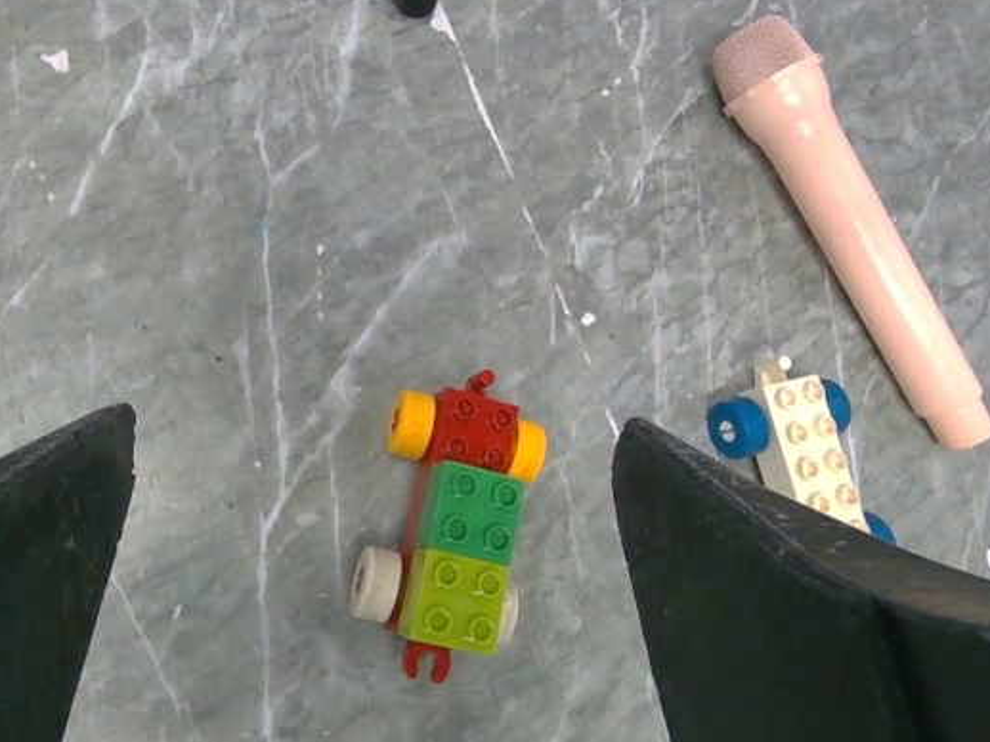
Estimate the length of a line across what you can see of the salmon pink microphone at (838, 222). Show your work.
Real size ~ 23.3 cm
Edges: (743, 27), (950, 449)
Size in the image = sqrt((950 - 743)**2 + (449 - 27)**2) = 470 px
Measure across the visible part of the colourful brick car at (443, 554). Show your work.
Real size ~ 11.2 cm
Edges: (423, 659), (480, 374)
Size in the image = sqrt((480 - 423)**2 + (659 - 374)**2) = 291 px
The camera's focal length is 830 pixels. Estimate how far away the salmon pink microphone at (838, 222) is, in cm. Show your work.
Depth = focal length * real size / size in the image = 830 * 23.3 / 470 = 41.1 cm
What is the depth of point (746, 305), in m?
0.410
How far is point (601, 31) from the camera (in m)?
0.428
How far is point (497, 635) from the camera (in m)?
0.290
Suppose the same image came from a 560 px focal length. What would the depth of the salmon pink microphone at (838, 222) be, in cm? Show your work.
Depth = focal length * real size / size in the image = 560 * 23.3 / 470 = 27.8 cm
